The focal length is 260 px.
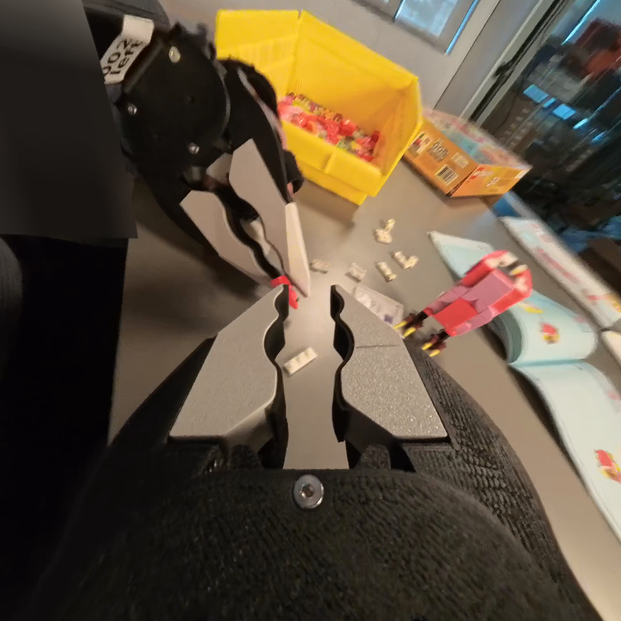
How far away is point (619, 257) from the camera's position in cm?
210.3

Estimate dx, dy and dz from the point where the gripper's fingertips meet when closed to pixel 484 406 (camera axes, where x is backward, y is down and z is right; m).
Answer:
(-0.064, 0.094, 0.145)

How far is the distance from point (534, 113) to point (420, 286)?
13.302ft

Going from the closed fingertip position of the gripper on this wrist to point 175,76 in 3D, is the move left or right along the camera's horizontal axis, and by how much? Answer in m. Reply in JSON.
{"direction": "left", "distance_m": 0.074}

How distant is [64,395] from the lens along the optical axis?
0.184m

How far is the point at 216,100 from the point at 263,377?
0.154 meters

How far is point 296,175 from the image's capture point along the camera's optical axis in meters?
0.180

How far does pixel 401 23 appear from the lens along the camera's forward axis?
233.9 centimetres

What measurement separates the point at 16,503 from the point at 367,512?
0.215 meters

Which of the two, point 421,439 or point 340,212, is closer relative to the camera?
point 421,439

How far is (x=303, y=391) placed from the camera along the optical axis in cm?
17.1

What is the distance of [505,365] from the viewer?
0.257 metres

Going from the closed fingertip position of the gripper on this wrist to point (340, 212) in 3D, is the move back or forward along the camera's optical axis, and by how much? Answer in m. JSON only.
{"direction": "forward", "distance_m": 0.160}

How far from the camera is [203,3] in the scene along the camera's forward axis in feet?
6.468

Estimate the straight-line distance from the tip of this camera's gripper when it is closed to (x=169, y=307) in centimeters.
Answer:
9.5

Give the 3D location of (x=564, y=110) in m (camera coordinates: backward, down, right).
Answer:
(-2.845, -2.188, 2.774)

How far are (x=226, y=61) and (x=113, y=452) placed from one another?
19.0 cm

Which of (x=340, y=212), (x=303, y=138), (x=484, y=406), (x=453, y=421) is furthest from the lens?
(x=340, y=212)

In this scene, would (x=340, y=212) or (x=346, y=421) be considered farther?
(x=340, y=212)

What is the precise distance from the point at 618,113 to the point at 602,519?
4592 millimetres

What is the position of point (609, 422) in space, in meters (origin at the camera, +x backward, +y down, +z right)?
(-0.254, 0.109, 0.291)

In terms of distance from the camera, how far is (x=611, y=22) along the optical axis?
2729 mm

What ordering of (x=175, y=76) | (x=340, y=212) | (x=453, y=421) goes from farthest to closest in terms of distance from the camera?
(x=340, y=212), (x=175, y=76), (x=453, y=421)

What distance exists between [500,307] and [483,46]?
3794mm

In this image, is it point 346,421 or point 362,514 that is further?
point 346,421

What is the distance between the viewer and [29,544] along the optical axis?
141 mm

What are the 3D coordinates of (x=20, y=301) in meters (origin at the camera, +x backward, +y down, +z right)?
(-0.184, -0.007, -0.205)
